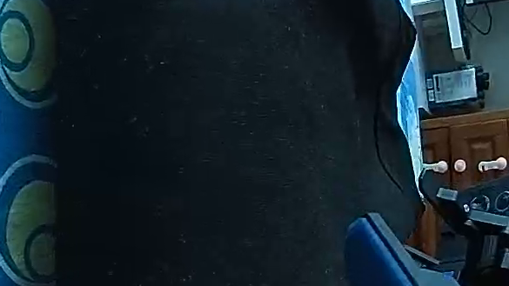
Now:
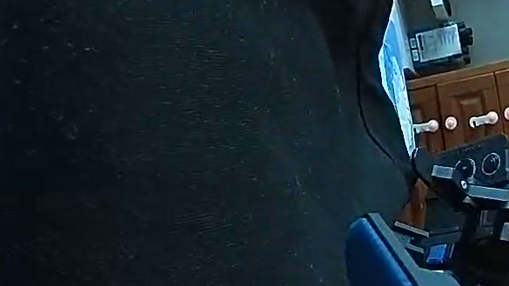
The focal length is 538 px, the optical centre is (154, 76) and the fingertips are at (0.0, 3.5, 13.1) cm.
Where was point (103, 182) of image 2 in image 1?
[154, 180]
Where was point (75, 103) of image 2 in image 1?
[147, 111]
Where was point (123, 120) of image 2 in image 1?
[176, 128]
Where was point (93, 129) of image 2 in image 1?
[151, 133]
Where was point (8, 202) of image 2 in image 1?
[68, 191]
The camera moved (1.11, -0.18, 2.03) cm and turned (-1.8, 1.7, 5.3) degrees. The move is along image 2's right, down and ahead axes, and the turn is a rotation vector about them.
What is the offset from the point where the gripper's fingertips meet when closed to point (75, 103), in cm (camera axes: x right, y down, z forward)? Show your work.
In image 1: (147, 111)
Lens distortion: small
With the camera's turn undone = (147, 111) rotated by (1.8, -1.7, -5.3) degrees = (134, 95)
Shift in x = 134 − 75 = 59 px
Pixels from centre = 134 − 154 = -20 px
Depth = (focal length × move right − pixels from centre × move ahead) ÷ shift = (538 × 1.11 − (-20) × 2.03) ÷ 59 = (597.18 − (-40.6)) ÷ 59 = 637.78 ÷ 59 = 10.8 cm
Right of the camera = (x − centre x) × depth ÷ focal length = (75 − 154) × 10.8 ÷ 538 = -1.6 cm
Down from the camera = (y − centre y) × depth ÷ focal length = (103 − 76) × 10.8 ÷ 538 = 0.5 cm
From the fingertips = (right, down, depth) − fingertips = (-1.6, 0.5, 10.8) − (0.0, 3.5, 13.1) = (-1.6, -3.0, -2.3) cm
Between the fingers? no
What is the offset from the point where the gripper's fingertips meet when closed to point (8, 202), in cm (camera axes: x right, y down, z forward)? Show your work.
In image 1: (68, 191)
Lens distortion: too large to triangulate
Depth by eye ≈ 11.5 cm
Right of the camera ≈ -3.3 cm
Down from the camera ≈ 2.8 cm
From the fingertips = (right, down, depth) − fingertips = (-3.3, 2.8, 11.5) − (0.0, 3.5, 13.1) = (-3.3, -0.7, -1.6) cm
Between the fingers? maybe
